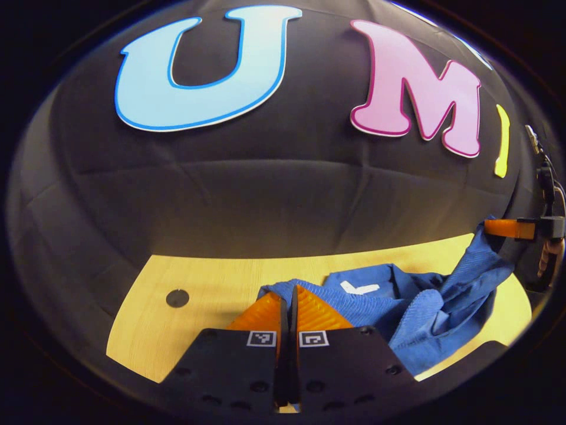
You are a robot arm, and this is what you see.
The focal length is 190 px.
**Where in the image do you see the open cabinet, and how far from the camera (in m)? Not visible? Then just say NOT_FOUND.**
NOT_FOUND

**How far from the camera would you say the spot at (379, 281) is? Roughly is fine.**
The depth is 0.35 m.

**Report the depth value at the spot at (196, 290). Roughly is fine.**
0.33 m from the camera.

